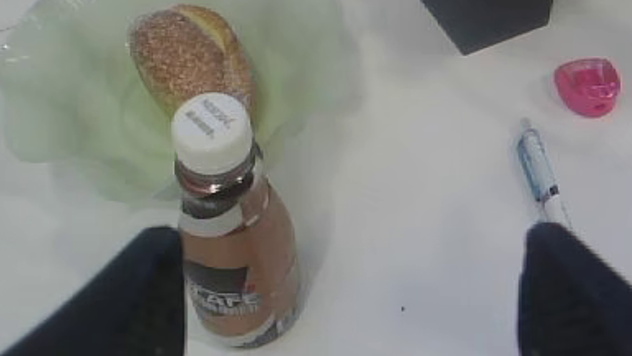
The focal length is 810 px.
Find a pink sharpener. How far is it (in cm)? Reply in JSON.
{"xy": [586, 83], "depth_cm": 52.9}
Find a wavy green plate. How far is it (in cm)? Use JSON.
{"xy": [78, 104], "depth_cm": 53.3}
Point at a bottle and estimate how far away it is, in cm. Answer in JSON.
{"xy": [234, 223], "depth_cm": 35.6}
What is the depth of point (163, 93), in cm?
49.8
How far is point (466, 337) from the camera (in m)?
0.436
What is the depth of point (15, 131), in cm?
47.5
